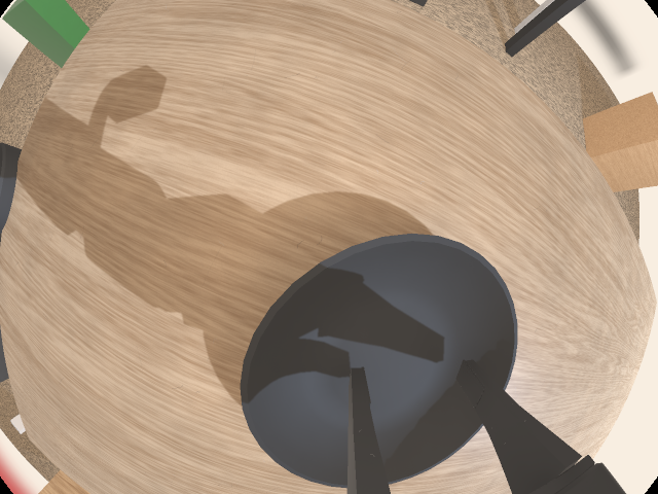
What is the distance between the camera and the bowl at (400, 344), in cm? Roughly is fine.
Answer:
13
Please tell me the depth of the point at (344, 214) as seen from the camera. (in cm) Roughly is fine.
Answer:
12
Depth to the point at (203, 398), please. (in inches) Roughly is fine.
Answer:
5
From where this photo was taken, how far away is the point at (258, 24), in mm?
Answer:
117
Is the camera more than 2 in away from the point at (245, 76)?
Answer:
yep
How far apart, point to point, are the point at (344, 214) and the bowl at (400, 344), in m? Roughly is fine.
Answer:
0.08
